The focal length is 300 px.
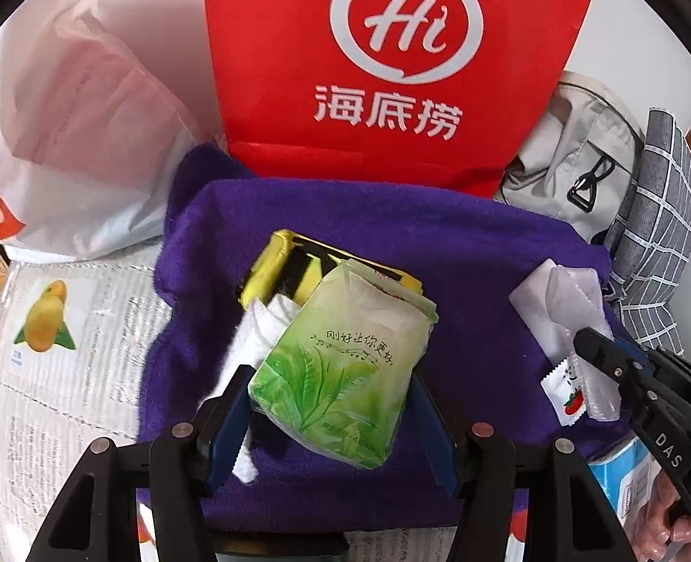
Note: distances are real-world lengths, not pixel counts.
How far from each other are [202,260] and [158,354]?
0.216 ft

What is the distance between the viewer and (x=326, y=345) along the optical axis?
10.8 cm

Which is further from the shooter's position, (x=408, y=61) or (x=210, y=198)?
(x=210, y=198)

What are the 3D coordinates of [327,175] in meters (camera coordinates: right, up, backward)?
(-0.013, 0.080, -0.217)

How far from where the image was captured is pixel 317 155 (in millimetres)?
204

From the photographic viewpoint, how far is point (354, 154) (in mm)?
201

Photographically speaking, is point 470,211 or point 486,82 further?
point 470,211

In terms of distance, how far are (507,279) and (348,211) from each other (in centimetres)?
14.3

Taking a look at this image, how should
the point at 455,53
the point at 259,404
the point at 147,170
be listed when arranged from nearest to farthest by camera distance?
the point at 259,404, the point at 455,53, the point at 147,170

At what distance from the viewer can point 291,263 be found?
0.180 m

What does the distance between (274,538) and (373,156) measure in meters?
0.238

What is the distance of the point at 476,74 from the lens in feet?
0.458

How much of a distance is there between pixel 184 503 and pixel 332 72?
0.202 metres

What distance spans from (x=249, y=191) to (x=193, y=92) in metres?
0.093

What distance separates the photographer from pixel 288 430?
98 mm

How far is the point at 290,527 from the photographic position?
10.1 centimetres

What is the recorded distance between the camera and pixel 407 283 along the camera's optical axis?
189mm

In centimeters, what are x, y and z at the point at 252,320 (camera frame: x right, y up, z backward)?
(-4.2, -1.8, -12.9)

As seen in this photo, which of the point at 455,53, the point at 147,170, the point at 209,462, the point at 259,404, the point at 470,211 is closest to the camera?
the point at 209,462

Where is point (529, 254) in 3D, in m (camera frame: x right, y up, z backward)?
(0.168, 0.026, -0.234)

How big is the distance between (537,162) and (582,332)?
6.38 inches

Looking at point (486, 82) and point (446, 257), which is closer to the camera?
point (486, 82)

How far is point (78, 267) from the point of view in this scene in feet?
0.580
